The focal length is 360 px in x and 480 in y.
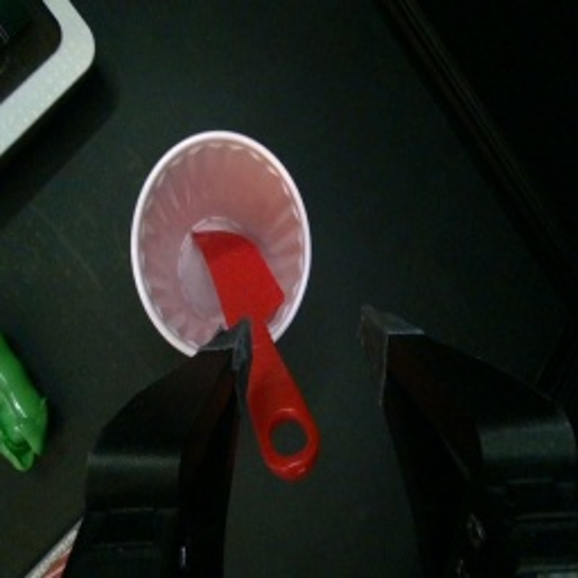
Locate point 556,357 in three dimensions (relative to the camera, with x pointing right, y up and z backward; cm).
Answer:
(28.8, -5.8, -38.1)

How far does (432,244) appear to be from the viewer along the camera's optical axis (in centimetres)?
36.0

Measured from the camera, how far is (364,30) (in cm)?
36.3

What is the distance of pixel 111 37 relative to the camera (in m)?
0.301

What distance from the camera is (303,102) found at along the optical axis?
34.1 cm

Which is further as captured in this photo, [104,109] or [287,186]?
[104,109]

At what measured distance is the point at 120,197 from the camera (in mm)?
295

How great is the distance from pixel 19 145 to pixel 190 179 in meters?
0.140

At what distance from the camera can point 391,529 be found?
1.068 ft

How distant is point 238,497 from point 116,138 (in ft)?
0.818

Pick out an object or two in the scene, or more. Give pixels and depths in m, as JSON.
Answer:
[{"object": "red cup", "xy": [226, 186], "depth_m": 0.249}]

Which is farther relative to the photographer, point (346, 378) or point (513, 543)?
point (346, 378)

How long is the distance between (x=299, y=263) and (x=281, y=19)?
0.222m

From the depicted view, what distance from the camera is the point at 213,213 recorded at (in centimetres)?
29.2

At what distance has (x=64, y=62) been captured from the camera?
0.850 ft

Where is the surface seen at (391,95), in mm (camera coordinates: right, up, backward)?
(104, 148, -364)

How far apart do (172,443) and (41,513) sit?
27.1 centimetres

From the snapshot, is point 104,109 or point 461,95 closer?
point 104,109
